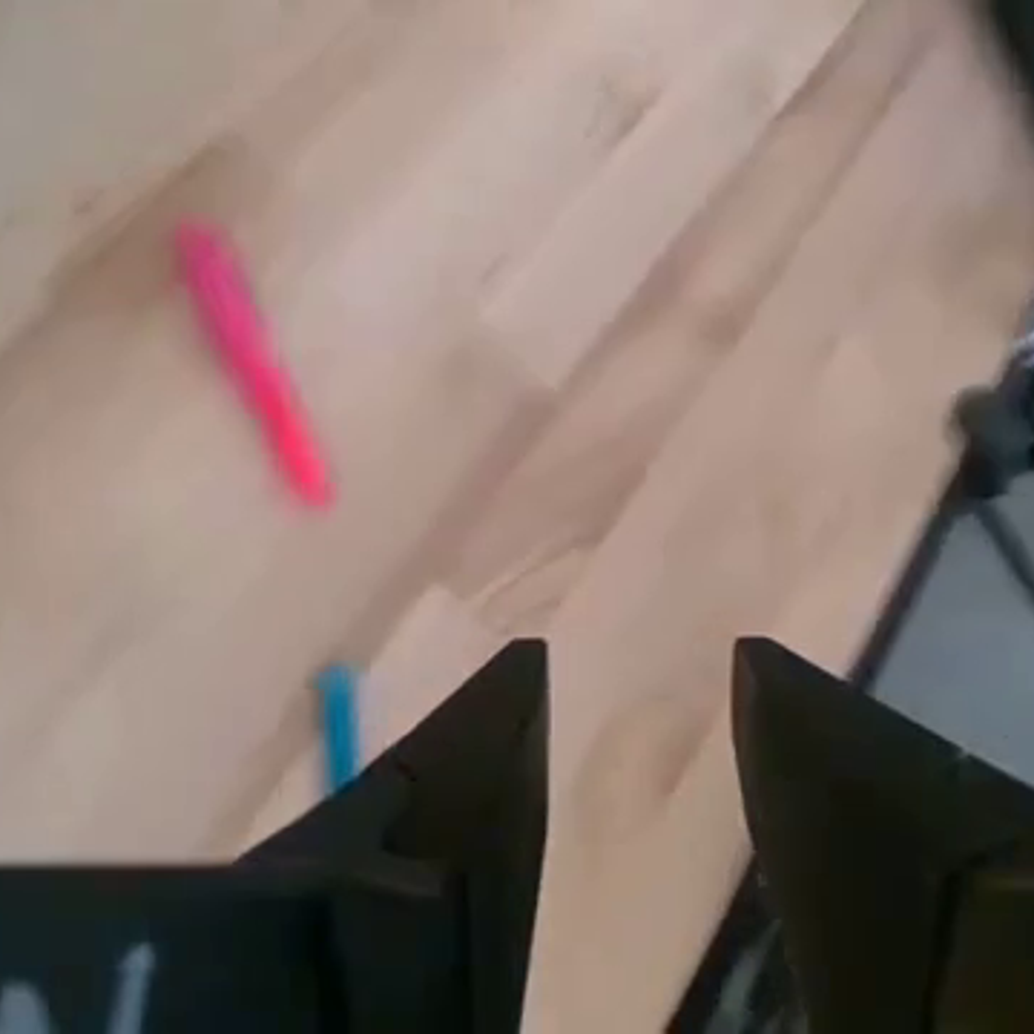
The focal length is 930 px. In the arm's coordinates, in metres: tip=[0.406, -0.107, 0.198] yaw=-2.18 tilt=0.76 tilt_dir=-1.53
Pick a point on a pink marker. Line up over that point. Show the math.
Pink marker: pixel (205, 259)
Going straight down, the gripper lands at: (182, 639)
Gap right in the picture ≈ 0.000 m
Gap up in the picture ≈ 0.110 m
Picture right, in the arm's axes = (cos(yaw), sin(yaw)) = (cos(-2.18), sin(-2.18)) = (-0.572, -0.820)
Picture up, in the arm's axes = (-sin(yaw), cos(yaw)) = (0.820, -0.572)
Move = gap right × picture right + gap up × picture up = 0.000 × (-0.572, -0.820) + 0.110 × (0.820, -0.572) = (0.090, -0.063) m
Goal = tip + move = (0.406, -0.107) + (0.090, -0.063) = (0.496, -0.170) m
Length of the move = √(0.090² + (-0.063)²) = 0.110 m
Lined up before moving (within 0.02 m)? 0.110 ≥ 0.02, so no
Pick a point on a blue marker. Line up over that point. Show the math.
Blue marker: pixel (334, 679)
Going straight down, the gripper lands at: (182, 639)
Gap right in the picture ≈ 0.046 m
Gap up in the picture ≈ -0.013 m
Picture right, in the arm's axes = (cos(yaw), sin(yaw)) = (cos(-2.18), sin(-2.18)) = (-0.572, -0.820)
Picture up, in the arm's axes = (-sin(yaw), cos(yaw)) = (0.820, -0.572)
Move = gap right × picture right + gap up × picture up = 0.046 × (-0.572, -0.820) + (-0.013) × (0.820, -0.572) = (-0.037, -0.030) m
Goal = tip + move = (0.406, -0.107) + (-0.037, -0.030) = (0.369, -0.137) m
Length of the move = √((-0.037)² + (-0.030)²) = 0.048 m
Lined up before moving (within 0.02 m)? 0.048 ≥ 0.02, so no
